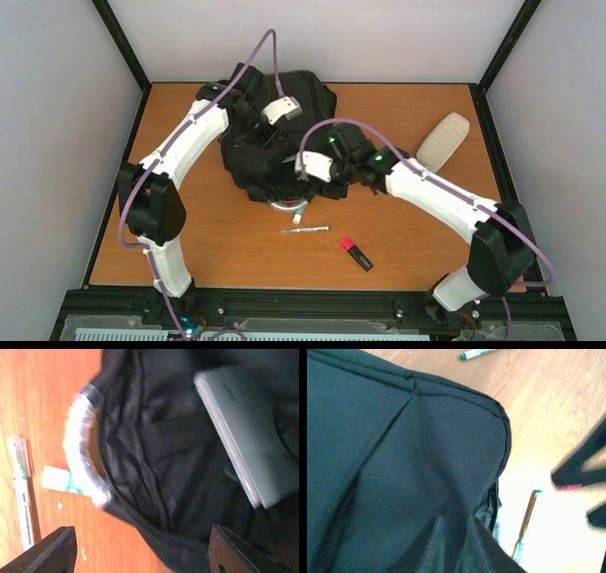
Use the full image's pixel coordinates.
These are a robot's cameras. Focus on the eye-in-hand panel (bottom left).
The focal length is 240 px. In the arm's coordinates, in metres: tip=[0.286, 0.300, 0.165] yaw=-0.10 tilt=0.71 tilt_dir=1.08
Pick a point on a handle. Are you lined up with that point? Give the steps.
Handle: at (83, 453)
Where the gripper would land if lowered straight down: (97, 517)
Error right in the image ≈ -0.019 m
Error up in the image ≈ 0.056 m
Image right, in the arm's axes = (cos(yaw), sin(yaw)) = (cos(-0.10), sin(-0.10)) = (0.995, -0.100)
Image up, in the arm's axes = (-sin(yaw), cos(yaw)) = (0.100, 0.995)
Move = error right × image right + error up × image up = -0.019 × (0.995, -0.100) + 0.056 × (0.100, 0.995) = (-0.013, 0.058) m
Goal = tip + move = (0.286, 0.300) + (-0.013, 0.058) = (0.273, 0.358) m
Length of the move = √((-0.013)² + 0.058²) = 0.059 m
Lined up (within 0.02 m)? 0.059 ≥ 0.02, so no
